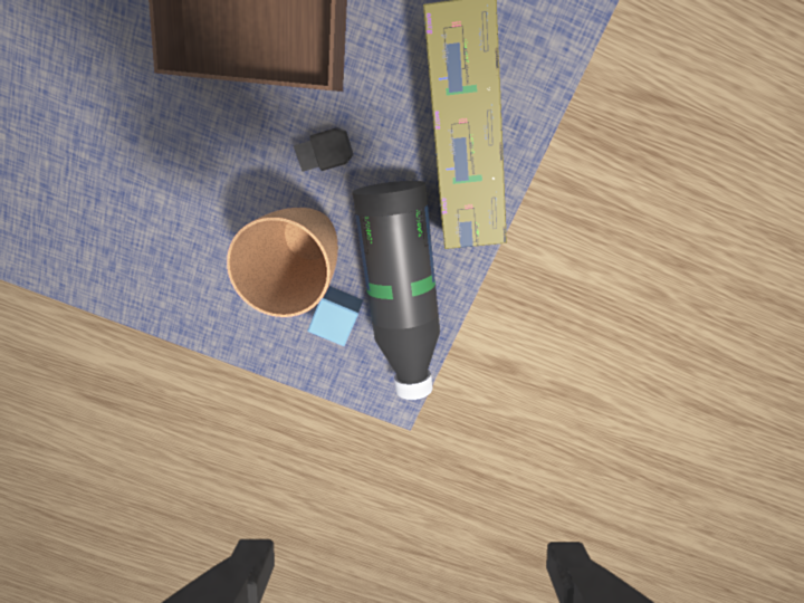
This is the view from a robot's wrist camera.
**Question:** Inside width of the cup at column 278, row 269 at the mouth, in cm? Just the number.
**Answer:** 6

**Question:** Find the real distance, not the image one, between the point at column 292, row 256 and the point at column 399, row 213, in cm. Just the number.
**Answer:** 11

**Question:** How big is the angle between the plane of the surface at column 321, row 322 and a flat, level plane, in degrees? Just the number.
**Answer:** 0

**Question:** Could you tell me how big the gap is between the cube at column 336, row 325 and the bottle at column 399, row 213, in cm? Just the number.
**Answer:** 1

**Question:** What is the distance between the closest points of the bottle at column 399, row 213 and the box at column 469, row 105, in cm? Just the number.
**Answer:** 1

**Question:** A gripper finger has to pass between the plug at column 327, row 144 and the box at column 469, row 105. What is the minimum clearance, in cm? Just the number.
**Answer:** 6

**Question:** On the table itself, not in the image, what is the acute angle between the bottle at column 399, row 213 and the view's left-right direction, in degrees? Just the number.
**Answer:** 83

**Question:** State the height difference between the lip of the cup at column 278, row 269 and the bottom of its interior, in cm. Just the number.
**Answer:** 9

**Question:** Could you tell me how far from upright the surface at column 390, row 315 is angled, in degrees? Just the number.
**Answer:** 71

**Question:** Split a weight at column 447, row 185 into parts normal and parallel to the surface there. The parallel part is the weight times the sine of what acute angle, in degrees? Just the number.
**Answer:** 0

